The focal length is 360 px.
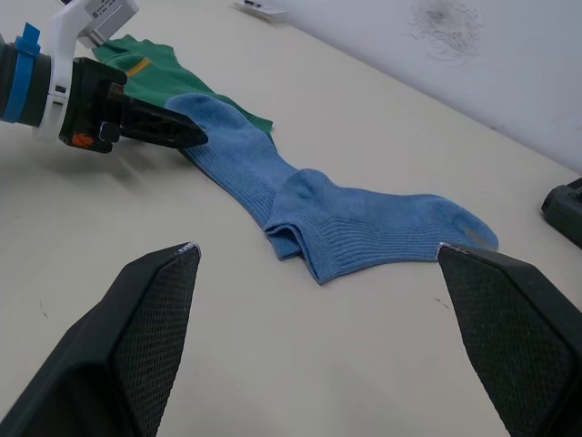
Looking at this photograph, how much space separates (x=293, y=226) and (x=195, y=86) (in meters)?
0.246

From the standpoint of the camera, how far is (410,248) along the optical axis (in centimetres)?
29.4

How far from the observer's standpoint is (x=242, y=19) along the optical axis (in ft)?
2.268

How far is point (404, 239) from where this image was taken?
29.8 cm

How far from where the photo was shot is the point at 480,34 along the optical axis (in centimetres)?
55.6

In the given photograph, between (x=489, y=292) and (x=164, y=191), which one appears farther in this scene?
(x=164, y=191)

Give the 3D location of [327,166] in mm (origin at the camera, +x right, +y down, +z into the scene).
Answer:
(38, -51, 366)

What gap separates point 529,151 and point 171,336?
0.634 m

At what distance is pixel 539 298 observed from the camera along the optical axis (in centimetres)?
6.6

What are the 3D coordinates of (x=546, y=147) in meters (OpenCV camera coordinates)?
(0.403, -0.107, 0.556)

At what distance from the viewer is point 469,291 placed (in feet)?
0.286

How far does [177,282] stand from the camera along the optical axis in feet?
0.283

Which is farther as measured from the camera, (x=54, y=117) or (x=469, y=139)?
(x=469, y=139)

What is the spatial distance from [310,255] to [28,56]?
0.221 m

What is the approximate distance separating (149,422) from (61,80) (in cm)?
24.0

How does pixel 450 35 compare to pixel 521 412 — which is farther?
pixel 450 35

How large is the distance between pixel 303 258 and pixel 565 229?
31.2 cm

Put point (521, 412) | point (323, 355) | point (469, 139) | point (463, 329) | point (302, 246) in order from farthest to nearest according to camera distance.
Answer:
point (469, 139) > point (302, 246) > point (323, 355) > point (463, 329) > point (521, 412)

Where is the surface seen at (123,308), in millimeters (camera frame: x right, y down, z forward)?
(-31, 17, 65)

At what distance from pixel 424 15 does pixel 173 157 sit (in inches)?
20.61

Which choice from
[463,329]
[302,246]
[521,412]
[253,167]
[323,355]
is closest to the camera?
[521,412]

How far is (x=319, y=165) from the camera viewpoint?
0.364 meters

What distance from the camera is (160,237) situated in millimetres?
244
